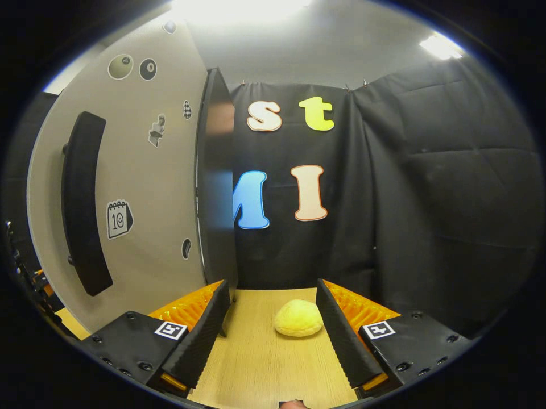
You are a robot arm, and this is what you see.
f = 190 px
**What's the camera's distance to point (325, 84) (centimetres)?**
I'd say 93.3 centimetres.

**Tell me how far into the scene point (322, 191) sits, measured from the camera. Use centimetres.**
The depth is 86.4 centimetres.

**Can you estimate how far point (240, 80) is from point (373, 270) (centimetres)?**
My estimate is 148.5 centimetres.

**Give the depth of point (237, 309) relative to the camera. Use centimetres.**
Approximately 59.9 centimetres.

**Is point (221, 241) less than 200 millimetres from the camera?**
nope

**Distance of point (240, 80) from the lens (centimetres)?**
I'd estimate 91.1 centimetres.

